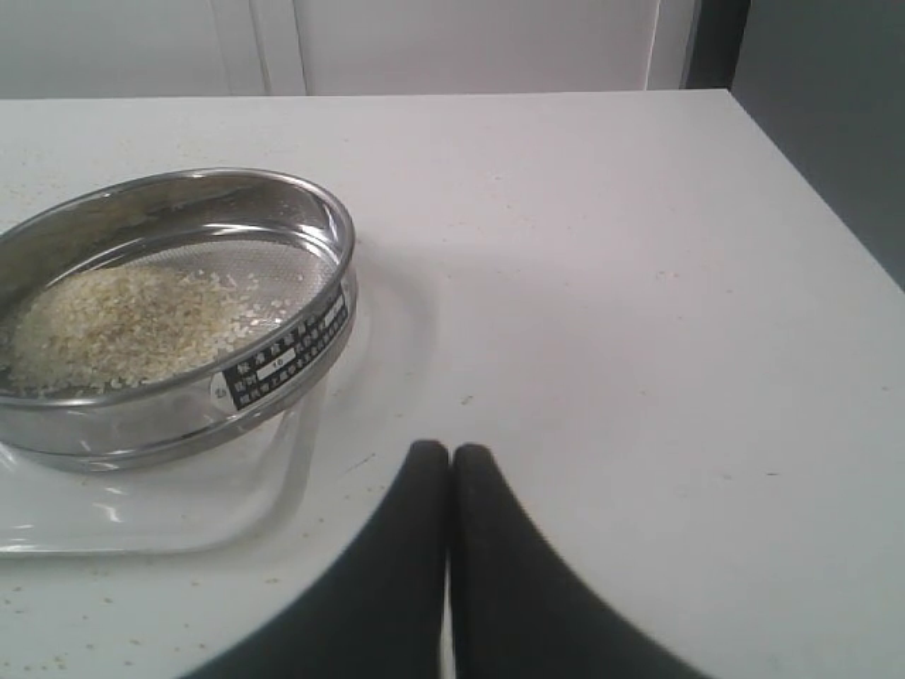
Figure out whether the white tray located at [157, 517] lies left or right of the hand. Looks like left.
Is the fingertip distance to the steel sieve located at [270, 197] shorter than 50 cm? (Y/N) Y
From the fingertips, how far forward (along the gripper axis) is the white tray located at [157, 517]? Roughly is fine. 15 cm along the approach axis.
